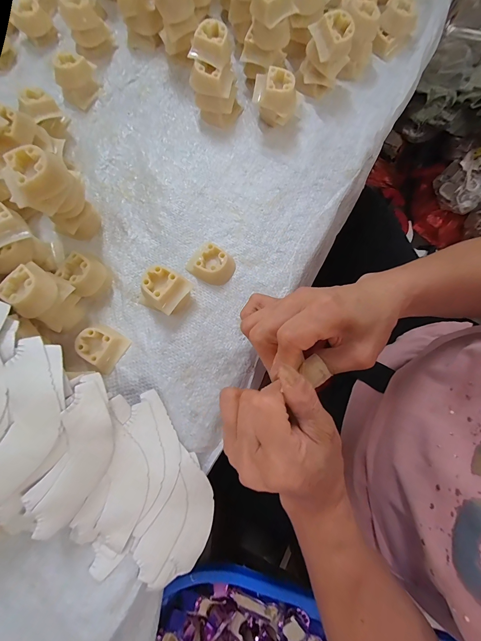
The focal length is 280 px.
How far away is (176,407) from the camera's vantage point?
0.260 meters

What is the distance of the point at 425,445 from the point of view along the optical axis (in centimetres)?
23.2

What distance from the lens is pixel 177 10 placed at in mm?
308

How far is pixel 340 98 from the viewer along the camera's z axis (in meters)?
0.336

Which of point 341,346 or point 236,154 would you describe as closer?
point 341,346

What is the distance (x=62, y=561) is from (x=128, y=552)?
5.7 cm

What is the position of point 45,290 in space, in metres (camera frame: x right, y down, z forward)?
(-0.162, -0.025, 0.230)

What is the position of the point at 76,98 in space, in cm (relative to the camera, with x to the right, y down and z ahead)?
(-19.7, -26.7, 33.4)

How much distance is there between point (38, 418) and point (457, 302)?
34.4cm

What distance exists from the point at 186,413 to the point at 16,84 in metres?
0.457

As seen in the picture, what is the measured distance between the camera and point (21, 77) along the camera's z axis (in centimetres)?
35.2

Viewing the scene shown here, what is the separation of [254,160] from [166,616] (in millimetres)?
557

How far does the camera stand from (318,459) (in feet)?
0.539

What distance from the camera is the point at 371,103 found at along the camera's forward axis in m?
0.335

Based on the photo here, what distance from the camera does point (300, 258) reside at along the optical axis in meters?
0.293

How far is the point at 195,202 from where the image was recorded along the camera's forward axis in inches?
12.20

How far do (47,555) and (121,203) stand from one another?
339mm

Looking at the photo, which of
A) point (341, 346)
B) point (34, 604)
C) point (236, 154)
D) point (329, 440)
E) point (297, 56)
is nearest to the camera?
point (329, 440)

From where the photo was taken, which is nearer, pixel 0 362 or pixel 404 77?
pixel 0 362

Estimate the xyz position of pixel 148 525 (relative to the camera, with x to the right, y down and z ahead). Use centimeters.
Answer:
(-7.7, 17.3, 23.4)

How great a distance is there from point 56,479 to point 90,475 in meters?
0.023

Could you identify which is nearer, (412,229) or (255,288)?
(255,288)

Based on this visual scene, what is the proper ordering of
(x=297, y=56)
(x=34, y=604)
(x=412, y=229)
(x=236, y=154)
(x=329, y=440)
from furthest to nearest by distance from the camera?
1. (x=412, y=229)
2. (x=297, y=56)
3. (x=236, y=154)
4. (x=34, y=604)
5. (x=329, y=440)
